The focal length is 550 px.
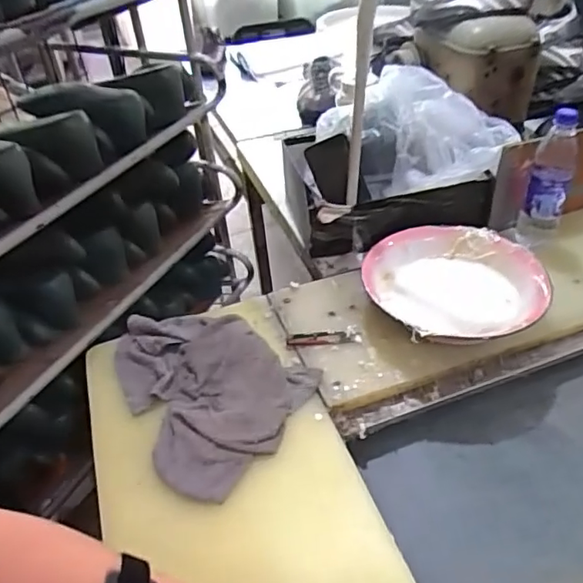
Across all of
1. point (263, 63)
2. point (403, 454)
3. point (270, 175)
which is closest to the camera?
point (403, 454)

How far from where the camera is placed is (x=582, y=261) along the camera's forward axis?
0.83m

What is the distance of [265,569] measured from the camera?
0.55 metres

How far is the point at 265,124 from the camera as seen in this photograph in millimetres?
1541

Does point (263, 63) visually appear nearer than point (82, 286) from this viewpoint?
No

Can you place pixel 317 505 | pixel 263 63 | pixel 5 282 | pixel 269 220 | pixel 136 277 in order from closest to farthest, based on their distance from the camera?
pixel 317 505 < pixel 5 282 < pixel 136 277 < pixel 263 63 < pixel 269 220

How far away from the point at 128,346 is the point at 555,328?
592mm

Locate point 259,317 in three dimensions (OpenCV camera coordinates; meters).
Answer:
(-0.045, 0.038, 0.807)

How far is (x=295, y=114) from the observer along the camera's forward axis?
148.1cm

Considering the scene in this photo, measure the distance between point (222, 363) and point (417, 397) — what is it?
0.25 m

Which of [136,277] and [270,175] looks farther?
[270,175]

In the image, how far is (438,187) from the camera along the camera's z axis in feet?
2.79

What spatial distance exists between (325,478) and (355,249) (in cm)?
42.9

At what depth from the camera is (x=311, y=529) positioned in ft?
1.84

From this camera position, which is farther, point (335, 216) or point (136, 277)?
point (136, 277)

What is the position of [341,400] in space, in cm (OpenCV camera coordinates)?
(6.3, 13.5, 68.4)

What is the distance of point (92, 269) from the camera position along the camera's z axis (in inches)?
34.96

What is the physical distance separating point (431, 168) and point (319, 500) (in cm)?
55.5

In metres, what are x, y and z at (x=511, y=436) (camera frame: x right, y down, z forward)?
(0.279, 0.183, 0.687)

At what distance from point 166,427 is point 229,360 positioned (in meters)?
0.11

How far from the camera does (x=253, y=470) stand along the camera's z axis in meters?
0.61

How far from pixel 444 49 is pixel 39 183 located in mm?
693

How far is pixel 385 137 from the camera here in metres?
0.88
